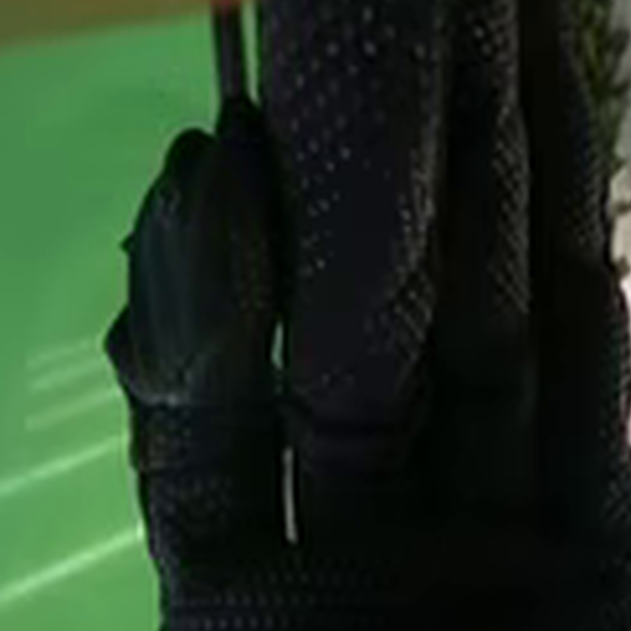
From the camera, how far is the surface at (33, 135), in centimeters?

114.4

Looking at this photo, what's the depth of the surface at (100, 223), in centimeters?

118.2

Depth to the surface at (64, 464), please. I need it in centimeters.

119.9

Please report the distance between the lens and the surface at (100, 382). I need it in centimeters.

120.3

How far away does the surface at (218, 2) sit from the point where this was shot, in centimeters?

38.4

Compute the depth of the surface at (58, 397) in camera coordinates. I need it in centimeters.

118.9

